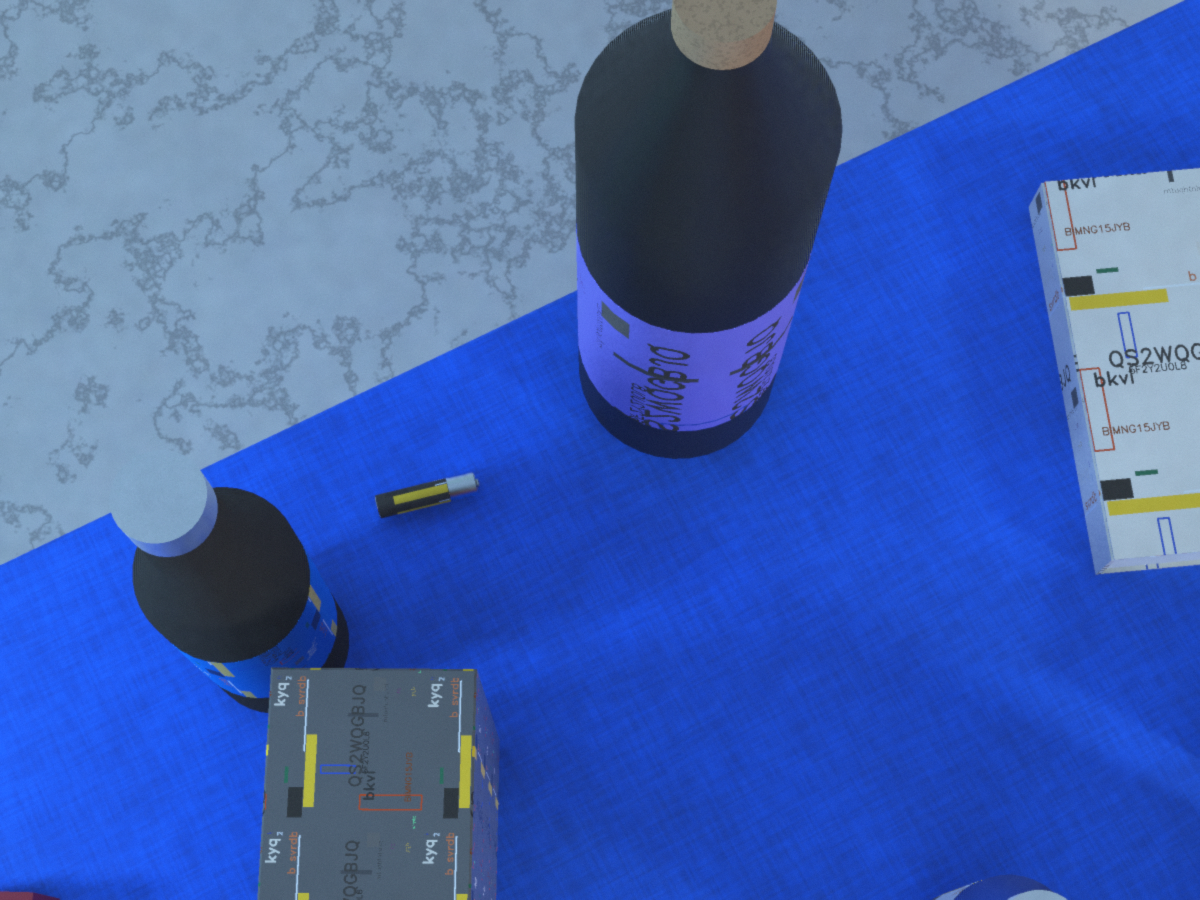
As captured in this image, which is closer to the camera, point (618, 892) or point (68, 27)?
point (618, 892)

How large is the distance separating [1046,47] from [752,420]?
43.56 inches

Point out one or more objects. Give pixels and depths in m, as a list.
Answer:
- battery (427, 494): 0.797 m

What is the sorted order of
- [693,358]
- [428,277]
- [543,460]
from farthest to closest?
1. [428,277]
2. [543,460]
3. [693,358]

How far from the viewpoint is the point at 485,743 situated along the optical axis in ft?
2.204

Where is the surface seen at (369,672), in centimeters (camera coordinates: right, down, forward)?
(-7.7, 7.5, 61.8)

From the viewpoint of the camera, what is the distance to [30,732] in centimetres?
77.6

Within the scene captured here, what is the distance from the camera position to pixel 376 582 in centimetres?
79.6

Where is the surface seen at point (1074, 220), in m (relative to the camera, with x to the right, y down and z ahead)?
(0.211, -0.102, 0.819)

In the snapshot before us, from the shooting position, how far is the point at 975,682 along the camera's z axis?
78.4 cm

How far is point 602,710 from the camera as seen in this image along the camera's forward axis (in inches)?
30.70

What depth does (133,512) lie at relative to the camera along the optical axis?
56.5cm

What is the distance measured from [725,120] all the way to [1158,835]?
1.265ft

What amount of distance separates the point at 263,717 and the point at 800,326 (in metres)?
0.293

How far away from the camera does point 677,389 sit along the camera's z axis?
0.725m

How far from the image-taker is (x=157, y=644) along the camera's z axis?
78.7 cm

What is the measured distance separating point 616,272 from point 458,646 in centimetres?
21.7

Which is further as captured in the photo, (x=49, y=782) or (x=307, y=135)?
(x=307, y=135)
